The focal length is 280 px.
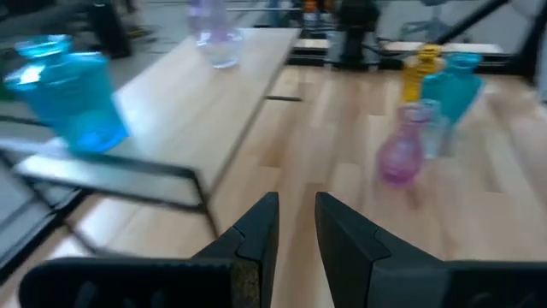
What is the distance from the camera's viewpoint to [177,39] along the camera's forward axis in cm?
346.4

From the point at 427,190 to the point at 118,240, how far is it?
0.427 metres

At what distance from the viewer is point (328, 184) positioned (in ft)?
1.344

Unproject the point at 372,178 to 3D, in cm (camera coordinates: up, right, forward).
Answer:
(-3.3, 14.5, 41.3)

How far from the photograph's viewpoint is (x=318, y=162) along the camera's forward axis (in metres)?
0.448

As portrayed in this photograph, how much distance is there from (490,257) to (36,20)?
3762 mm

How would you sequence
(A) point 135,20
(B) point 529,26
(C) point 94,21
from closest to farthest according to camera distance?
(B) point 529,26
(C) point 94,21
(A) point 135,20

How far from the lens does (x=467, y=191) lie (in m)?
0.382

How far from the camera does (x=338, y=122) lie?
0.523 metres

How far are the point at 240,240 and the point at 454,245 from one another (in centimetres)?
35.1

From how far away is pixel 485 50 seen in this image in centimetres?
69.9

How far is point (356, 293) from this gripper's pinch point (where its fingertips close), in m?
0.046

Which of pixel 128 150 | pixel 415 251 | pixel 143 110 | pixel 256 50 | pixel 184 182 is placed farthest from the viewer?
pixel 256 50

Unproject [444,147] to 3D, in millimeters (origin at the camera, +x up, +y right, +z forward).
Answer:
(14, 277, 451)

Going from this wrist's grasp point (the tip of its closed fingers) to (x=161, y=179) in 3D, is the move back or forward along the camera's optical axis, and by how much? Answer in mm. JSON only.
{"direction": "forward", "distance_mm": 123}

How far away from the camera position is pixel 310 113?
55.4cm

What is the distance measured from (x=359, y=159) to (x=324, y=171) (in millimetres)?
63

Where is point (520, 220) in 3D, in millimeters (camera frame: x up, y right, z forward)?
(-80, 308, 343)

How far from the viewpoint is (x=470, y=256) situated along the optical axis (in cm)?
31.4

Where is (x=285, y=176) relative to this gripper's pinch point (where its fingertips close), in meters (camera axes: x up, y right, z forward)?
(-0.012, 0.005, 0.318)

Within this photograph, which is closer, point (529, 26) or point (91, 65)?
point (91, 65)

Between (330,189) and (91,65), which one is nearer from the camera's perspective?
(91,65)

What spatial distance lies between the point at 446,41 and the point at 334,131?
34.7 cm

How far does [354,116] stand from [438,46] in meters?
0.199

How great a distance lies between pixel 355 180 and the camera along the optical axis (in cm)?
41.3

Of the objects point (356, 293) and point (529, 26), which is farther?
point (529, 26)

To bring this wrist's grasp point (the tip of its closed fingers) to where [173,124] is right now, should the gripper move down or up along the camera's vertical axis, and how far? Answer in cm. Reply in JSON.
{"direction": "up", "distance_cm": 5.3}
